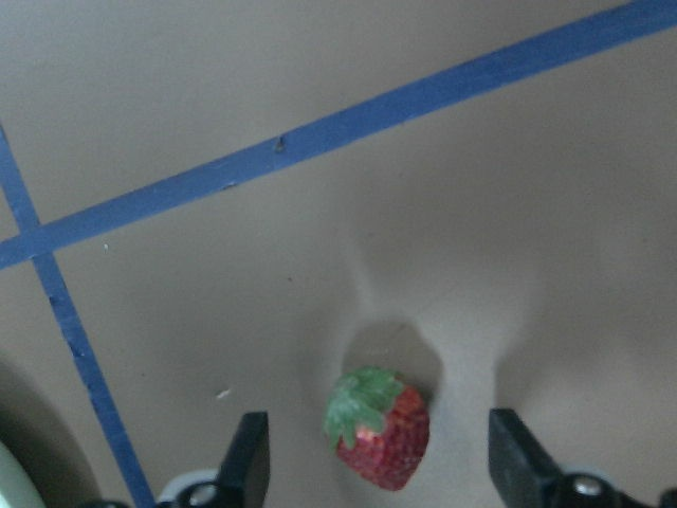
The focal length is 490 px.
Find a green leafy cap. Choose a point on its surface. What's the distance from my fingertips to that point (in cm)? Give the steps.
Where the fingertips would meet: at (377, 432), depth ≈ 16.0 cm
Green leafy cap: at (365, 392), depth ≈ 15.4 cm
Ahead = object depth − fingertip depth = 15.4 − 16.0 = -0.6 cm
Right of the fingertips ≈ -0.4 cm
Down from the fingertips ≈ -1.5 cm
Distance = √(ahead² + right² + down²) = √((-0.6)² + (-0.4)² + (-1.5)²) = 1.7 cm
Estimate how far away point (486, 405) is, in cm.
15.8
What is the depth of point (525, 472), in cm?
12.1
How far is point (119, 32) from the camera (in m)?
0.158
